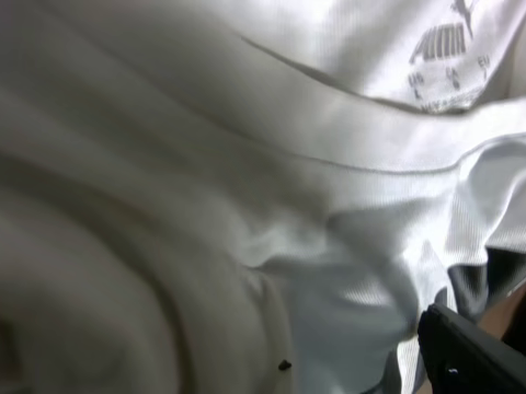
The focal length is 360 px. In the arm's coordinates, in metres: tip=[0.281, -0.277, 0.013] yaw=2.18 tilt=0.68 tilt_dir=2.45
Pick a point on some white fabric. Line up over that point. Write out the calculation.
White fabric: pixel (217, 209)
Where the gripper would land: (247, 286)
Gap right in the picture ≈ -0.006 m
Gap up in the picture ≈ 0.026 m
Picture right, in the arm's axes = (cos(yaw), sin(yaw)) = (cos(2.18), sin(2.18)) = (-0.572, 0.820)
Picture up, in the arm's axes = (-sin(yaw), cos(yaw)) = (-0.820, -0.572)
Move = gap right * picture right + gap up * picture up = -0.006 * (-0.572, 0.820) + 0.026 * (-0.820, -0.572) = (-0.018, -0.020) m
Goal = tip + move = (0.281, -0.277) + (-0.018, -0.020) = (0.263, -0.297) m
Distance to move = sqrt((-0.018)^2 + (-0.020)^2) = 0.027 m
Lined up before moving (within 0.02 m)? 0.027 >= 0.02, so no
